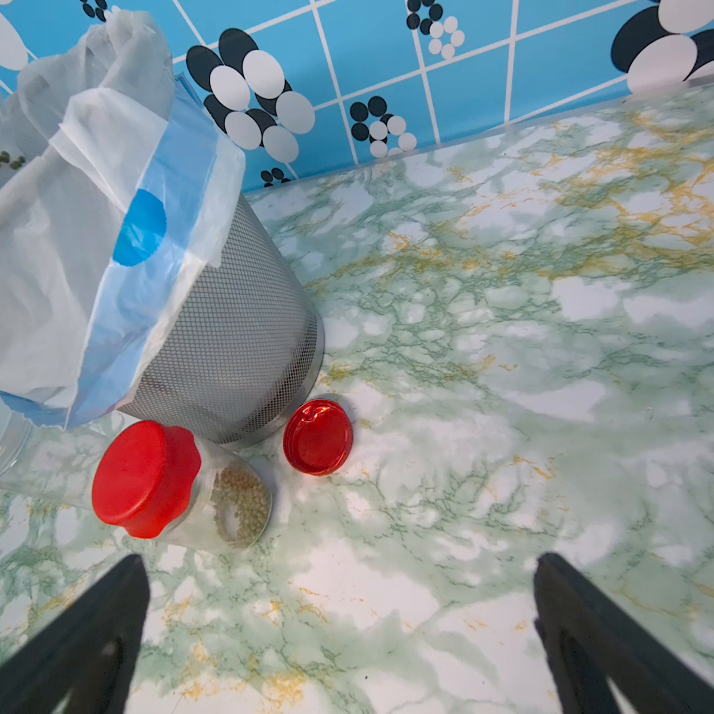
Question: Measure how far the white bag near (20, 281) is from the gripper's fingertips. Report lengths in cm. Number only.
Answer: 20

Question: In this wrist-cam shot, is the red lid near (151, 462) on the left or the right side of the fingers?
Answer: left

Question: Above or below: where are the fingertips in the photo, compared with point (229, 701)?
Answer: above

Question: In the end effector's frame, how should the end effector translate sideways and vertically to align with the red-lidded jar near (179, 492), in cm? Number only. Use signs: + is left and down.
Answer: [10, 11]

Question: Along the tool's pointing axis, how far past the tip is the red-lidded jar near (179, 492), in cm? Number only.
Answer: 13

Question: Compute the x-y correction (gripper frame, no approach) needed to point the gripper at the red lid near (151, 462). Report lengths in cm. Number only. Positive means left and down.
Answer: [12, 9]

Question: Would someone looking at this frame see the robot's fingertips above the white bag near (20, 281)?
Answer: no

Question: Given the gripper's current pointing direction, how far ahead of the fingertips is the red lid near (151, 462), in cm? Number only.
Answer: 14

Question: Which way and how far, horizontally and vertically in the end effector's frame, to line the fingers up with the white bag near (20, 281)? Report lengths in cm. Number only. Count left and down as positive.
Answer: [15, -3]

